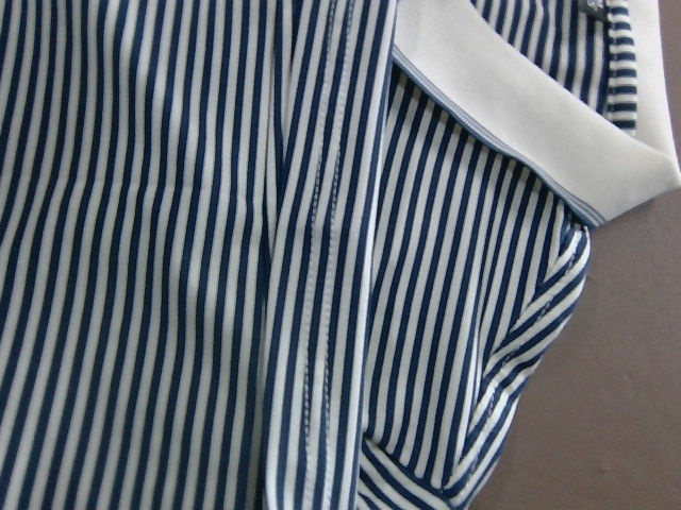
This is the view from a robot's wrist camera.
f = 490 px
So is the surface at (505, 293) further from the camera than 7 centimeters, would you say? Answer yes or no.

yes

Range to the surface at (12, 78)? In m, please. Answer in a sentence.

Relative to the camera, the surface at (12, 78) sits at a depth of 0.167 meters.

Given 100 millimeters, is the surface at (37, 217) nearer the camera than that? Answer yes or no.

no

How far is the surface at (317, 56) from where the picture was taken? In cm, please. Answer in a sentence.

From the lens, the surface at (317, 56) is about 17.6 centimeters away.

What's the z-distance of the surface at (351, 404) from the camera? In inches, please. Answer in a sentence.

The range from the camera to the surface at (351, 404) is 6.3 inches.

